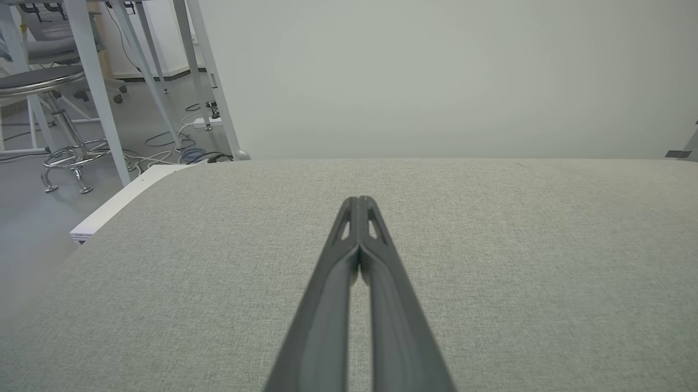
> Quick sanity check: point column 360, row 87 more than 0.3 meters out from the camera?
yes
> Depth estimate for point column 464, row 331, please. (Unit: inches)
8.3 inches
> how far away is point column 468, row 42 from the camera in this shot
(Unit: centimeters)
53.7 centimeters
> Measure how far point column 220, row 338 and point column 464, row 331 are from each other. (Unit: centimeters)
20.1 centimeters
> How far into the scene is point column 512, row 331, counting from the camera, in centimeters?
20.9 centimeters
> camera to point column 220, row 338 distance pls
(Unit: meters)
0.216 meters
